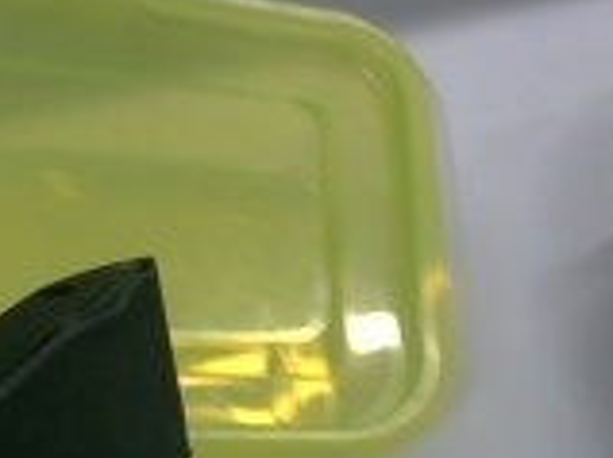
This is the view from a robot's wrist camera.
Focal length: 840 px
In this photo, of point (86, 171) and point (445, 313), the one closer to the camera is point (445, 313).
Measured from the camera, point (541, 367) is 22.4 cm away.
In this image, the depth of point (283, 25) is roughly 20.5 cm.
